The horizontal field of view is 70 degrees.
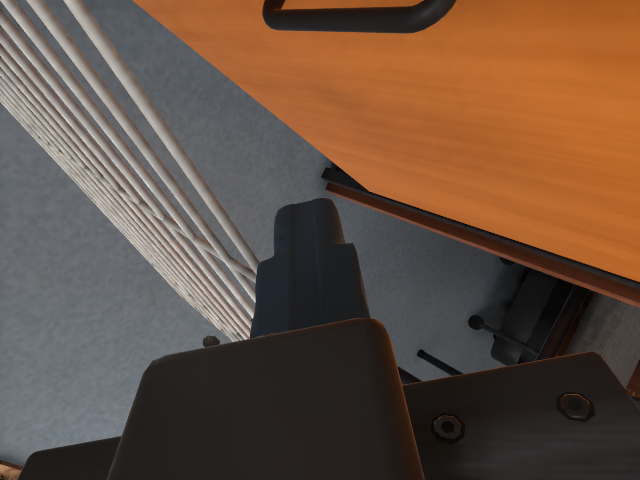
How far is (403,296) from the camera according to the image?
1.177 m

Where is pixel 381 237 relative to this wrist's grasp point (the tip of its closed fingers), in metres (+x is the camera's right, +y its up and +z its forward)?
(0.141, 0.004, 0.867)

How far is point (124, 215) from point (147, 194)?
134mm

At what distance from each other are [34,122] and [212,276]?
0.510 ft

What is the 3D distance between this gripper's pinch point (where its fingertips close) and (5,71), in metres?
0.151

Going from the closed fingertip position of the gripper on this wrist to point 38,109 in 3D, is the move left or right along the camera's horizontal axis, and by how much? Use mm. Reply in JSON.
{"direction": "left", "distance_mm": 124}

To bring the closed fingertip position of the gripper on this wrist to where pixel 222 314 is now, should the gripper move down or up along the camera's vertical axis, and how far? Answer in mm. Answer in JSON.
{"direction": "down", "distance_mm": 53}

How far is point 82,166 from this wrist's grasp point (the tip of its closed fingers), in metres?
0.158

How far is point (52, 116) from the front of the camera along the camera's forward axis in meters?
0.188

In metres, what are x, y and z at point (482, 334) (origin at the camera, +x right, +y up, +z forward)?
(0.589, -0.342, 1.649)

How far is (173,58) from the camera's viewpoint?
0.585 m

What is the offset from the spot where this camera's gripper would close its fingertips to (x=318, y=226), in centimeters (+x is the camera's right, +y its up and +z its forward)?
(0.2, 0.2, -2.4)

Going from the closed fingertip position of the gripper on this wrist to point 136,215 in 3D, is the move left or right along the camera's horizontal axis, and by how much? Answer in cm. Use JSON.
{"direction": "left", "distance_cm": 9.8}

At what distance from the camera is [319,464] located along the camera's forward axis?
4.1cm

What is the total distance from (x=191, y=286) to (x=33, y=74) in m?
0.185

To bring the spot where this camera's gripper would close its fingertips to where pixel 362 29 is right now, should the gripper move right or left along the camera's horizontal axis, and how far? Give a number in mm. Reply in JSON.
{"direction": "right", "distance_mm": 21}

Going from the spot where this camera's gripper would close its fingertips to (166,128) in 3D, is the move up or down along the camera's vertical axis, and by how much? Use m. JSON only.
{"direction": "up", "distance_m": 0.022}

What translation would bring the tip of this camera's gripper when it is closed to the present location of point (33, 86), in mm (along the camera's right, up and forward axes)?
(-110, 59, 21)

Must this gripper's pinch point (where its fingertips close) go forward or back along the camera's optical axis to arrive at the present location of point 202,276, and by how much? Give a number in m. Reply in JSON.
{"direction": "forward", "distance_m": 0.076}

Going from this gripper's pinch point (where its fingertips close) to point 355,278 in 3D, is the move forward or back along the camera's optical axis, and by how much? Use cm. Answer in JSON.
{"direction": "back", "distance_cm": 4.6}
